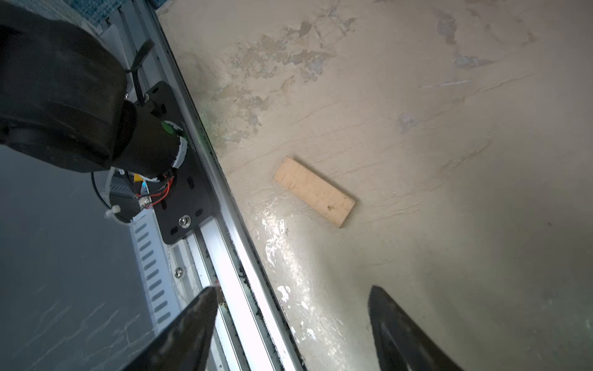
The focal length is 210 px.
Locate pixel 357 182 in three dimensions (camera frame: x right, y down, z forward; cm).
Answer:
(5.7, 0.0, 18.8)

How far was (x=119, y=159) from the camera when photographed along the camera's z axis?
0.608 feet

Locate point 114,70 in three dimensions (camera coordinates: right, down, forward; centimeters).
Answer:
(-13.1, -7.7, 15.3)

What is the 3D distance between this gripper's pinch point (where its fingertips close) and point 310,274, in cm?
9.4

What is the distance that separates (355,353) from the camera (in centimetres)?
16.2

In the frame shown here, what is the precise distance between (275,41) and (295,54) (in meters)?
0.03

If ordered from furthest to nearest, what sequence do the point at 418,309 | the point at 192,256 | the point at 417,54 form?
1. the point at 192,256
2. the point at 417,54
3. the point at 418,309

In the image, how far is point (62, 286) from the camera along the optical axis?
0.26 m

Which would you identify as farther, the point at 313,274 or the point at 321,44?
the point at 321,44

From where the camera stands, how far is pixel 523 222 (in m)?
0.15

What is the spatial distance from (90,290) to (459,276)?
1.251ft

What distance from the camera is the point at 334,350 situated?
166mm

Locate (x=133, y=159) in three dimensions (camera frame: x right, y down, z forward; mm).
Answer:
(-150, -20, 195)

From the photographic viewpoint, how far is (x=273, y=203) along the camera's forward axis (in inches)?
8.18

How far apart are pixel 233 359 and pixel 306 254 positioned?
111 mm

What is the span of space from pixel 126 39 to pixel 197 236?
1.125ft

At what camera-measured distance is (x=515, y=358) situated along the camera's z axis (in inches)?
5.33

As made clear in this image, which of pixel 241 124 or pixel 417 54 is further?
pixel 241 124

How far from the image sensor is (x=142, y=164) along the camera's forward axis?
20.5 centimetres

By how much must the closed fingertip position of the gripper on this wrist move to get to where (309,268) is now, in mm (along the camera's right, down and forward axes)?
(16, 20, 90)

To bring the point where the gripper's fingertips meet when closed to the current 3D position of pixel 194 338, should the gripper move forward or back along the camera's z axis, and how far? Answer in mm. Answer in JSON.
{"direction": "back", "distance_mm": 26}

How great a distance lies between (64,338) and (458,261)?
1.380 feet

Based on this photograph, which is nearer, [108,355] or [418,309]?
[418,309]

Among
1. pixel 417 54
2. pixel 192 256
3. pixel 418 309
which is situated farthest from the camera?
pixel 192 256

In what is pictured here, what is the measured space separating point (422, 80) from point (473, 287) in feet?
0.53

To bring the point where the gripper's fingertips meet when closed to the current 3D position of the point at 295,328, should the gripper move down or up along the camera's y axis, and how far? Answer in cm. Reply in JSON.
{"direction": "down", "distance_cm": 6.6}

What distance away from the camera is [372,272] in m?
0.17
